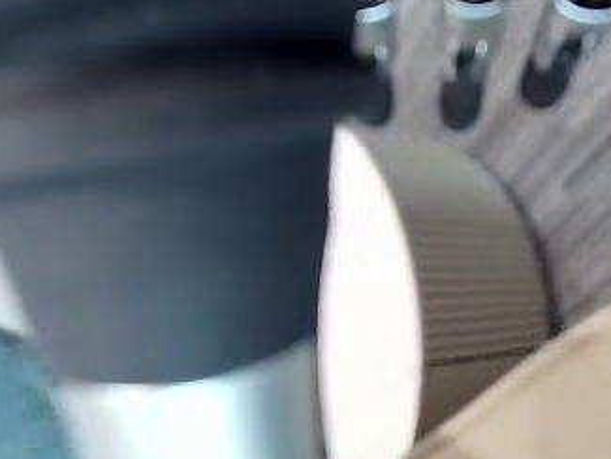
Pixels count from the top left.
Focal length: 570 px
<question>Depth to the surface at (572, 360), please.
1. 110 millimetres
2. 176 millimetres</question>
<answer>2</answer>
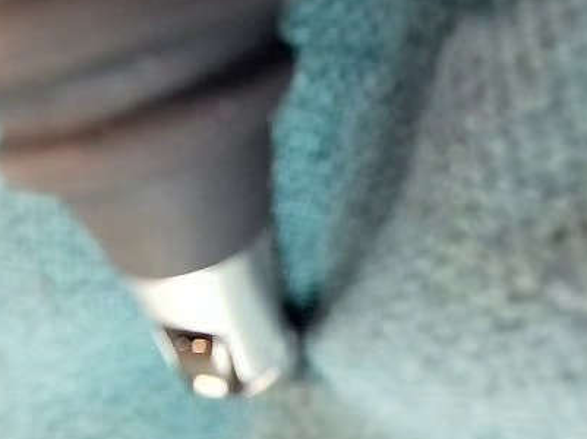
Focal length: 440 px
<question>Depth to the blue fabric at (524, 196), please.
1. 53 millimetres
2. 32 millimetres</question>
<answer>1</answer>
